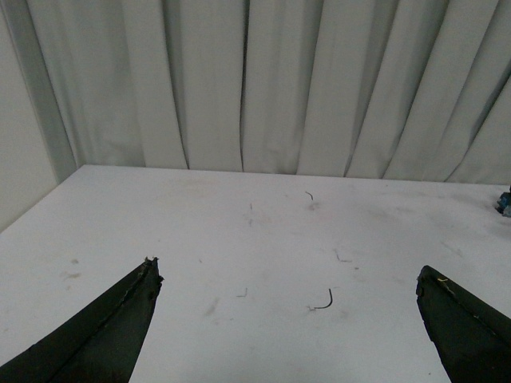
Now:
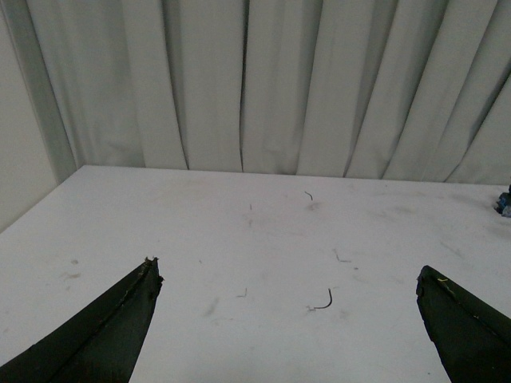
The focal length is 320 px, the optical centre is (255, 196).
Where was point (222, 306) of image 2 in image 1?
[222, 305]
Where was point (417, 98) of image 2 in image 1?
[418, 98]
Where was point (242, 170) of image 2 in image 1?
[242, 169]
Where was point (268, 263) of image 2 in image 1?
[268, 263]
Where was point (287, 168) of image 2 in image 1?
[288, 168]
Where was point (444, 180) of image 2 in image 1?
[444, 180]
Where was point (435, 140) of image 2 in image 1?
[436, 139]
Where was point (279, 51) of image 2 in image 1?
[279, 50]
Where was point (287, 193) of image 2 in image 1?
[287, 193]
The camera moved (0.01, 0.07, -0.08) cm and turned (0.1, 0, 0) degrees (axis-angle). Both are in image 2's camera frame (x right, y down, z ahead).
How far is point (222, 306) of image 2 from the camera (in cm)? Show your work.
Same point in image 1: (222, 305)
Lens distortion: small
Without the rotation = (222, 305) rotated by (-0.1, 0, 0) degrees = (222, 306)
Shift in x = 222 - 222 = 0 px, too small to triangulate
Depth ≈ 39.1 cm
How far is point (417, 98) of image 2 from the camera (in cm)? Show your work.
Same point in image 1: (418, 98)
Lens distortion: small
Without the rotation = (418, 98) rotated by (-0.1, 0, 0) degrees = (418, 99)
Shift in x = 418 - 417 = 1 px, too small to triangulate
Depth ≈ 57.7 cm
